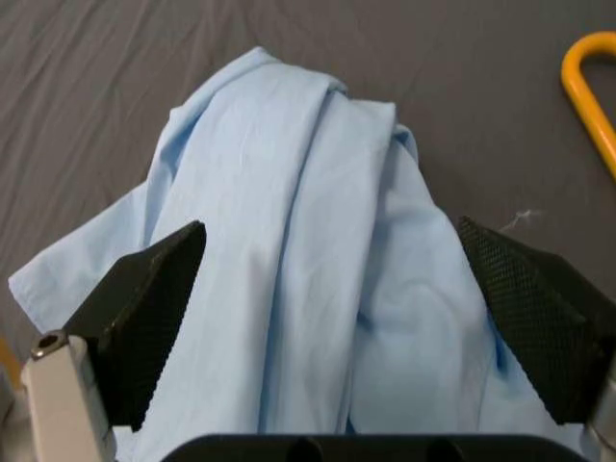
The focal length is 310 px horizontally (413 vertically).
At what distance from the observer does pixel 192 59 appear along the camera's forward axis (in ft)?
1.151

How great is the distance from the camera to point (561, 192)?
21.2cm

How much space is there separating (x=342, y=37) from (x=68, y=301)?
11.98 inches

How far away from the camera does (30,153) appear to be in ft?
1.206

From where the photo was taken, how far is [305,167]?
0.175 m

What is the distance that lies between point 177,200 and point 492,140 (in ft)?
0.752

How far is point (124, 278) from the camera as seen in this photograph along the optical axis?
0.087 meters

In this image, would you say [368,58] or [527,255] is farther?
[368,58]

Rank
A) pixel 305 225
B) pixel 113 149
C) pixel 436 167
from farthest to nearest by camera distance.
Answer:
pixel 113 149, pixel 436 167, pixel 305 225

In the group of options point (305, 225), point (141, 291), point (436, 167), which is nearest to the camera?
point (141, 291)

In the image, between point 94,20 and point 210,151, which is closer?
point 210,151

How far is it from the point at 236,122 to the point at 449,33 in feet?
0.687

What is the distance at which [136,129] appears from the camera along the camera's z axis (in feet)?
1.109

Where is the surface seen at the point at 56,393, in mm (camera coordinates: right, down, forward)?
(-50, 24, 62)

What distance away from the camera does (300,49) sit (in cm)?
31.5

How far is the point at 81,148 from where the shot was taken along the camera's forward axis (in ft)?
1.148

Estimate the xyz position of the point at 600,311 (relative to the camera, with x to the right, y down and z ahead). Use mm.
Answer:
(69, 14, 73)

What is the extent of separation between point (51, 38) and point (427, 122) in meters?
0.506

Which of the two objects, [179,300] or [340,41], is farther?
[340,41]

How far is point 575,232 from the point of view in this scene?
0.203 meters

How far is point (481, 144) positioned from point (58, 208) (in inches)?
16.02

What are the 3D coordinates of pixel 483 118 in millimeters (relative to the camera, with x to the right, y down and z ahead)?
(140, -68, 243)

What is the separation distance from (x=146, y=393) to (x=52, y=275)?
24.6cm
